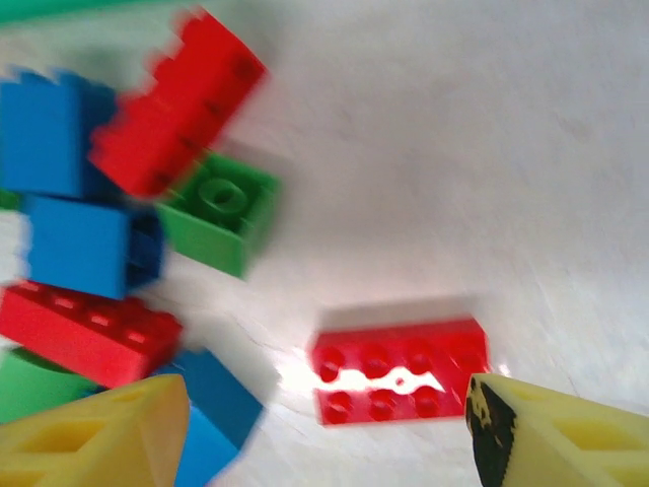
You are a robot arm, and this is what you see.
Q: Pretend the robot grabs the green lego located at [217, 217] and brings it to the blue brick located at [99, 249]. Does the gripper carry it left or right in the frame?
A: left
Q: Compared with 3 inches, is the green lego located at [217, 217] narrower?
A: yes
Q: Is the blue brick located at [99, 249] narrower than 0.6 inches or not?
A: no
